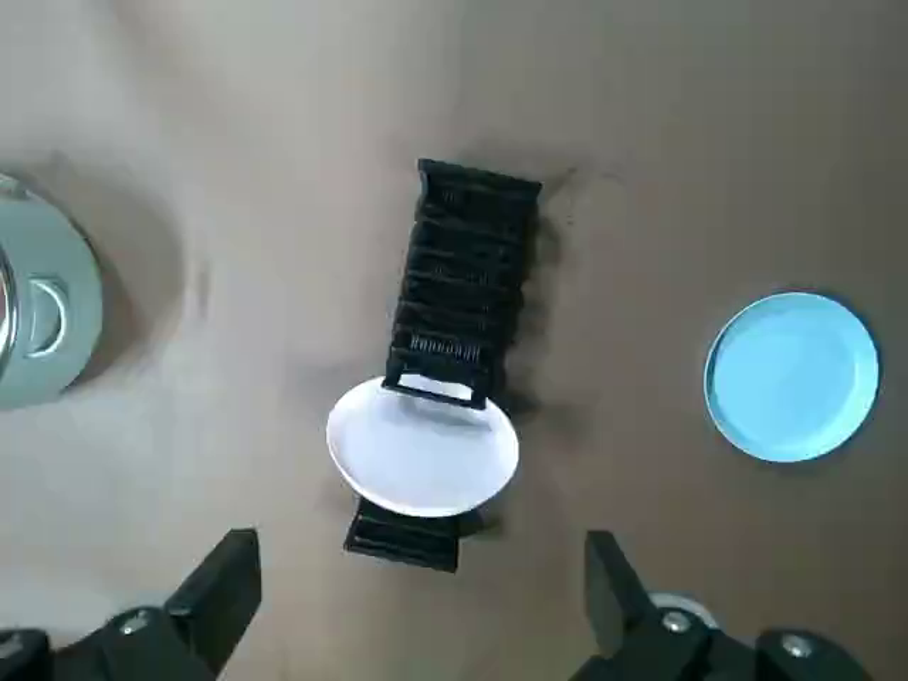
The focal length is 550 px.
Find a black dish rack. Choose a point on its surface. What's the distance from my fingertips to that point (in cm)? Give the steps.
Where the fingertips would meet: at (425, 535), depth ≈ 15.6 cm
Black dish rack: at (468, 261), depth ≈ 56.8 cm
Forward = object depth - fingertip depth = 56.8 - 15.6 = 41.2 cm
Right of the fingertips ≈ 2.2 cm
Down from the fingertips ≈ -13.8 cm
Total distance = √(forward² + right² + down²) = √(41.2² + 2.2² + (-13.8)²) = 43.5 cm
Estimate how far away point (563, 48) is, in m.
0.57
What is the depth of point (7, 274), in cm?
47.2
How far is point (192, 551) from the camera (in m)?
0.65
